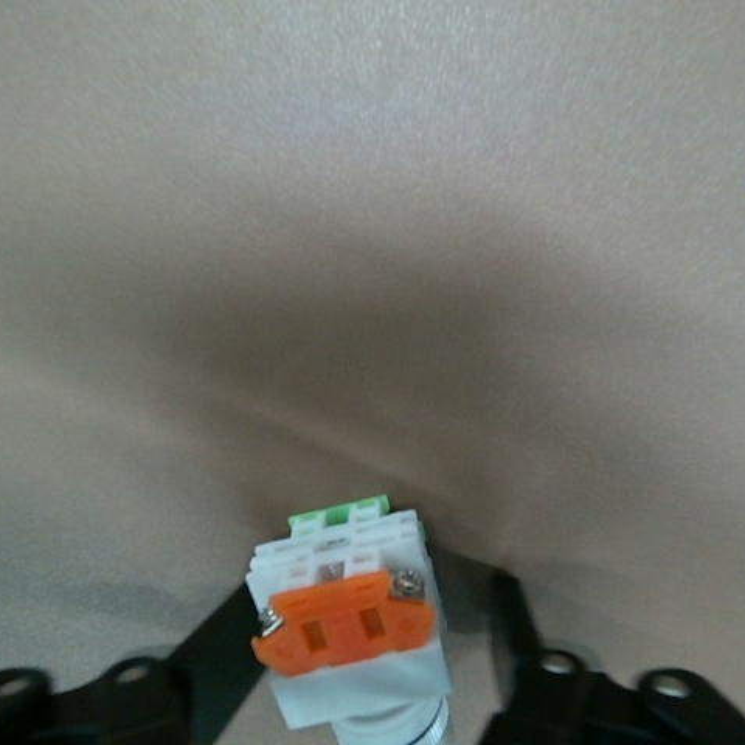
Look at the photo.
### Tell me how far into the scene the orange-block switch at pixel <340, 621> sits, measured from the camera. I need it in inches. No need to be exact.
Estimated at 5 in.

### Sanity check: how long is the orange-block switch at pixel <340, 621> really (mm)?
Somewhere around 37 mm.

